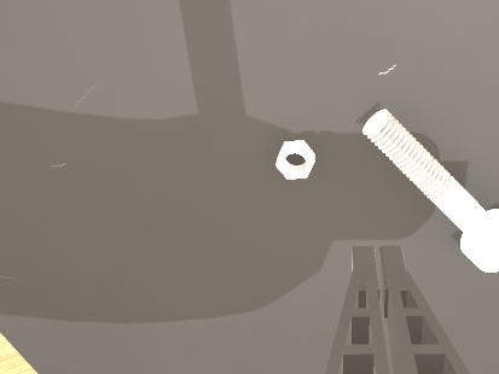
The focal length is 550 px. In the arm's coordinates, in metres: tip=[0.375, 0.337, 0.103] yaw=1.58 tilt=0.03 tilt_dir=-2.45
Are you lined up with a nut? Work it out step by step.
Nut: at (291, 169)
Going straight down, the gripper lands at: (362, 116)
Error right in the image ≈ -0.026 m
Error up in the image ≈ -0.020 m
Image right, in the arm's axes = (cos(yaw), sin(yaw)) = (cos(1.58), sin(1.58)) = (-0.009, 1.000)
Image up, in the arm's axes = (-sin(yaw), cos(yaw)) = (-1.000, -0.009)
Move = error right × image right + error up × image up = -0.026 × (-0.009, 1.000) + (-0.020) × (-1.000, -0.009) = (0.020, -0.026) m
Target = tip + move = (0.375, 0.337) + (0.020, -0.026) = (0.395, 0.311) m
Distance to move = √(0.020² + (-0.026)²) = 0.033 m
Lined up (within 0.02 m)? 0.033 ≥ 0.02, so no
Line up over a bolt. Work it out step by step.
Bolt: at (482, 231)
Going straight down, the gripper lands at: (362, 116)
Error right in the image ≈ 0.044 m
Error up in the image ≈ -0.038 m
Image right, in the arm's axes = (cos(yaw), sin(yaw)) = (cos(1.58), sin(1.58)) = (-0.009, 1.000)
Image up, in the arm's axes = (-sin(yaw), cos(yaw)) = (-1.000, -0.009)
Move = error right × image right + error up × image up = 0.044 × (-0.009, 1.000) + (-0.038) × (-1.000, -0.009) = (0.038, 0.044) m
Target = tip + move = (0.375, 0.337) + (0.038, 0.044) = (0.413, 0.381) m
Distance to move = √(0.038² + 0.044²) = 0.058 m
Lined up before the move (within 0.02 m)? 0.058 ≥ 0.02, so no
